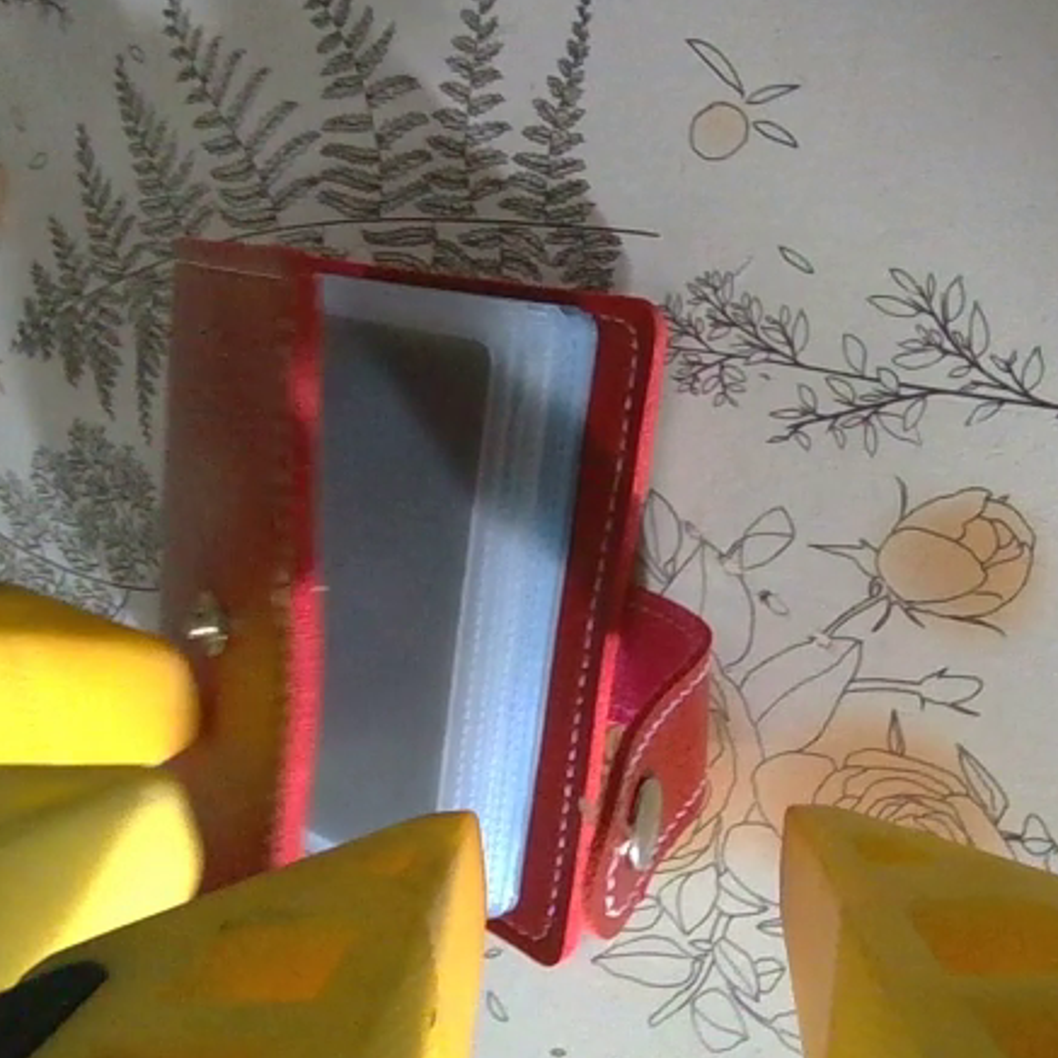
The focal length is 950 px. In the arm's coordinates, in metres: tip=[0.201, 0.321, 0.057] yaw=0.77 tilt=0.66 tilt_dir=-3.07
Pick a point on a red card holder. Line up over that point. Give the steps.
Red card holder: pixel (623, 746)
Going straight down, the gripper lands at: (791, 742)
Offset right in the picture ≈ -0.020 m
Offset up in the picture ≈ 0.000 m
Picture right, in the arm's axes = (cos(yaw), sin(yaw)) = (cos(0.77), sin(0.77)) = (0.718, 0.696)
Picture up, in the arm's axes = (-sin(yaw), cos(yaw)) = (-0.696, 0.718)
Move = offset right * picture right + offset up * picture up = -0.020 * (0.718, 0.696) + 0.000 * (-0.696, 0.718) = (-0.014, -0.014) m
Goal = tip + move = (0.201, 0.321) + (-0.014, -0.014) = (0.187, 0.307) m
Distance to move = sqrt((-0.014)^2 + (-0.014)^2) = 0.01980 m
Lined up before the move (within 0.02 m)? 0.01980 < 0.02, so yes
